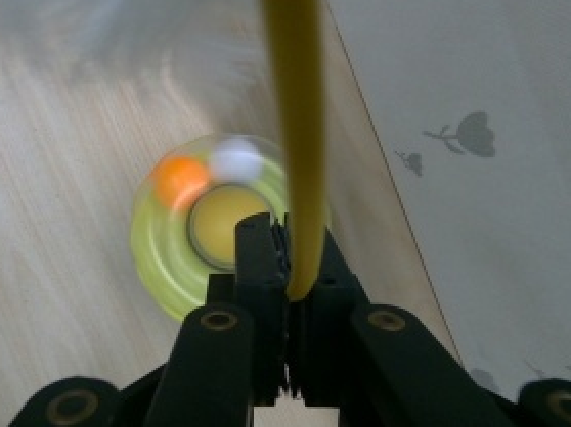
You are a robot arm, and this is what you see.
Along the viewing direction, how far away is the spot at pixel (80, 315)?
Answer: The camera sees the spot at pixel (80, 315) at a depth of 22.0 centimetres.
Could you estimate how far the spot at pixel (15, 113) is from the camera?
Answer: The distance from the camera to the spot at pixel (15, 113) is 21.2 centimetres.
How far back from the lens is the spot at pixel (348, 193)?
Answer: From where the picture was taken, the spot at pixel (348, 193) is about 25.5 centimetres away.
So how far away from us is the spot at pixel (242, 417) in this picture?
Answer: The spot at pixel (242, 417) sits 5.3 centimetres from the camera.
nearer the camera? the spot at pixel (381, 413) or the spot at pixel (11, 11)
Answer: Measured from the camera, the closer of the spot at pixel (381, 413) and the spot at pixel (11, 11) is the spot at pixel (381, 413).
